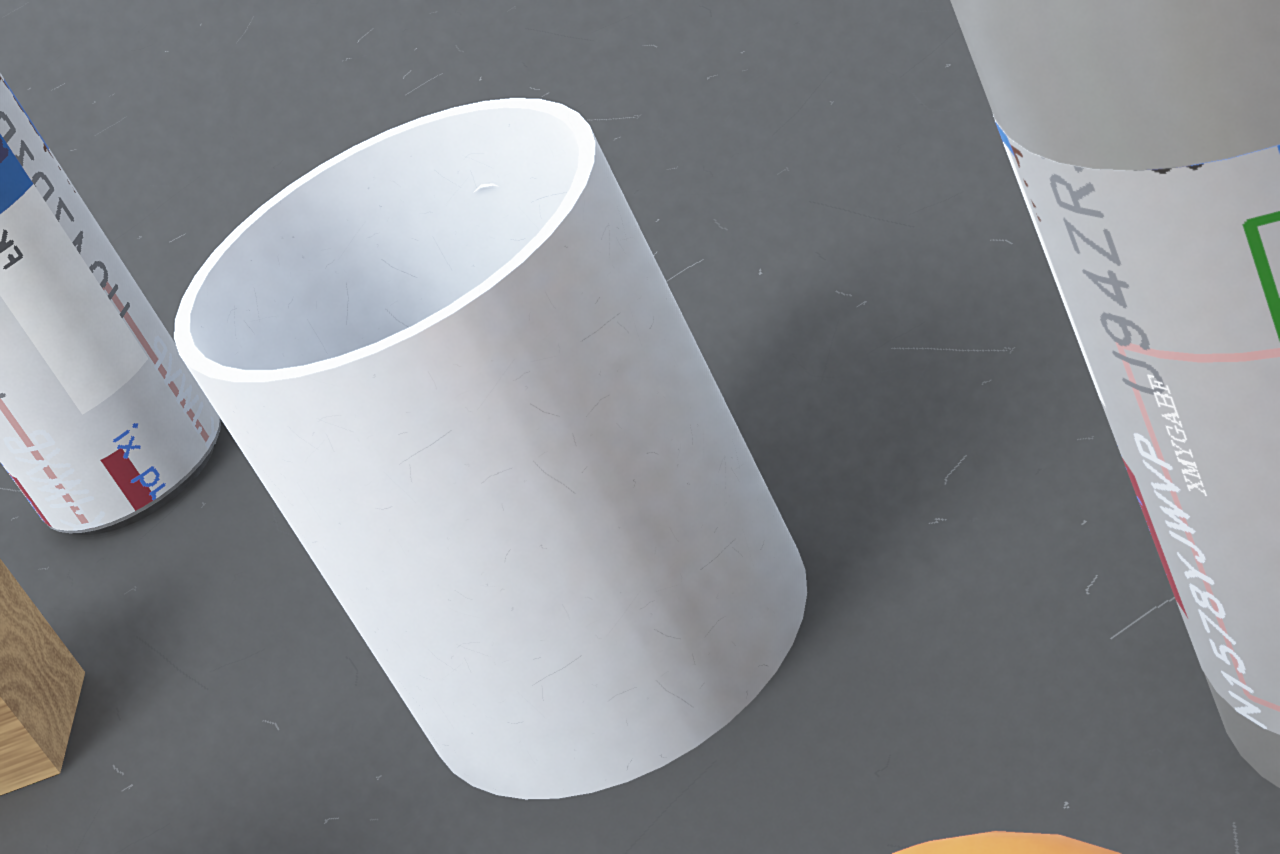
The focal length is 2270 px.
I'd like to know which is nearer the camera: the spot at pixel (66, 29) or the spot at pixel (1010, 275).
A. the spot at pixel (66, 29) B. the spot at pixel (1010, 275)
B
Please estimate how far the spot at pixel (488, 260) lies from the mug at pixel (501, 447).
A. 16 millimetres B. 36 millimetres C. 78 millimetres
C
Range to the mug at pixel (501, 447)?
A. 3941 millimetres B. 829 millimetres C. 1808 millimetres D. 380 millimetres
D
